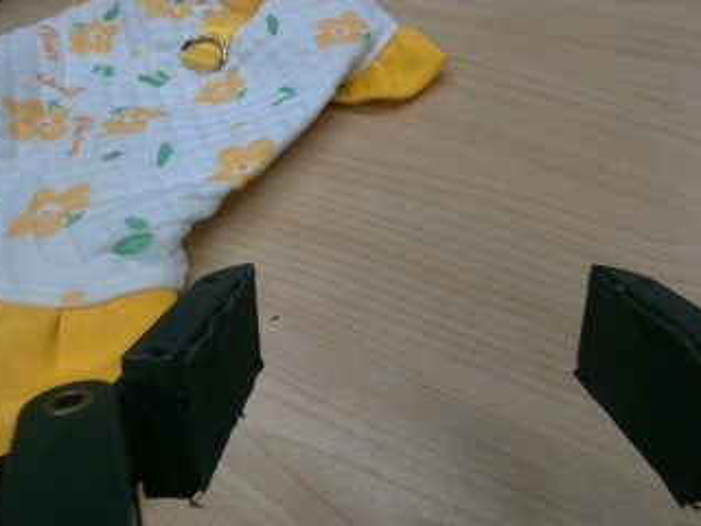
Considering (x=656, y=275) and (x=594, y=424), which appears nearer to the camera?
(x=594, y=424)

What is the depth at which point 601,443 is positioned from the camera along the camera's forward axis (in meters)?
0.127

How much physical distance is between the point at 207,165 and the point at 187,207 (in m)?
0.025

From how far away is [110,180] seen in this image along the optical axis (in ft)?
0.633

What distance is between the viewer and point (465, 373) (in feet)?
0.473

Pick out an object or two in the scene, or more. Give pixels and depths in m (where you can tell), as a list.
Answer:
- dress (79, 165): 0.203 m
- small metal ring (204, 47)

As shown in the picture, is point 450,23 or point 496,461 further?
point 450,23

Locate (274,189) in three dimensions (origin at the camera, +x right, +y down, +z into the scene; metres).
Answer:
(-0.032, -0.031, 0.204)

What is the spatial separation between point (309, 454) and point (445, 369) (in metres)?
0.047

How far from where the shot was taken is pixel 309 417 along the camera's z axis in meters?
0.140

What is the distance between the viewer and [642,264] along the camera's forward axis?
16.3 cm

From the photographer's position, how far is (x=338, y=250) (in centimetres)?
17.9

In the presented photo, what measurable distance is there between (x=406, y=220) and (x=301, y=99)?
76 mm

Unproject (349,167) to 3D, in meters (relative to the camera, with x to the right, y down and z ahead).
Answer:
(0.000, -0.042, 0.209)

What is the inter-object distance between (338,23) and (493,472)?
0.212 metres

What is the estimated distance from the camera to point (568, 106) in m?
0.225

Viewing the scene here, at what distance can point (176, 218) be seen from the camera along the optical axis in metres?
0.175

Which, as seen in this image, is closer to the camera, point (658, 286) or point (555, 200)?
point (658, 286)
